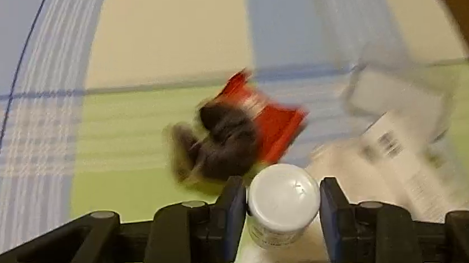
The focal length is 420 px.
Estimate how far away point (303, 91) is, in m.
0.339
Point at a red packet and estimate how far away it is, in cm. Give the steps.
Location: (278, 123)
Edge pixels: (219, 92), (291, 141)
Apparent size = sqrt((291 - 219)^2 + (141 - 92)^2) = 87 px
True size ≈ 6.3 cm
Distance from the camera = focal length * true size / apparent size = 420 * 6.3 / 87 = 30.4 cm
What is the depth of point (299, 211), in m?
0.133
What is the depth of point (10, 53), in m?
0.334
